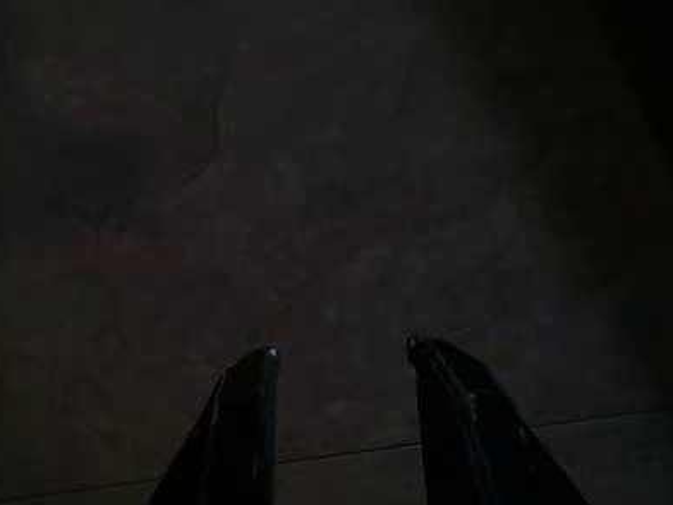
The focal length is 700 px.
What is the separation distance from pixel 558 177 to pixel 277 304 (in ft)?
0.354

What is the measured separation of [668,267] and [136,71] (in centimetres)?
18.2

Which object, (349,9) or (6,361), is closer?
(349,9)

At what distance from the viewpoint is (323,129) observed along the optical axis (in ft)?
0.743

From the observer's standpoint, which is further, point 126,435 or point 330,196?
point 126,435

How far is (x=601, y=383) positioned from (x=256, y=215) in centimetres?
12.8

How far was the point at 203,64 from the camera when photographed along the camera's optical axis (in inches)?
9.08

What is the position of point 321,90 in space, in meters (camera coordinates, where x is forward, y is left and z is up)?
(0.222, 0.005, 0.052)

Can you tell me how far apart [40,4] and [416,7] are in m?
0.134

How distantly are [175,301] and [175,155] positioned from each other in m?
0.060

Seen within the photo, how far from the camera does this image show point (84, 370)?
0.986 feet

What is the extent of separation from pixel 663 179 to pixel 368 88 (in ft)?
0.291

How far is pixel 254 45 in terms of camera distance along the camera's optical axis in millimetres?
223

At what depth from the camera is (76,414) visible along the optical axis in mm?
312

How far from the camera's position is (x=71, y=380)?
305mm

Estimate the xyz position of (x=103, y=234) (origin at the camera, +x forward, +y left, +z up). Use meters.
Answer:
(0.270, 0.093, 0.007)

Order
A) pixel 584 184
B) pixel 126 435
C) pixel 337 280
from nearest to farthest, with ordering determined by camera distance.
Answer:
pixel 584 184 < pixel 337 280 < pixel 126 435

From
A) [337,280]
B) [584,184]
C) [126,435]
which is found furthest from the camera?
[126,435]

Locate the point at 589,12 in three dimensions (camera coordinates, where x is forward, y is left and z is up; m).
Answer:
(0.191, -0.067, 0.064)

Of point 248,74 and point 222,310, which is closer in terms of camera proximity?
point 248,74

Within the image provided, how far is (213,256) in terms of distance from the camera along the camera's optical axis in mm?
259

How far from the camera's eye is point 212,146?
0.792ft

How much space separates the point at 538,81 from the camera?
20.1cm
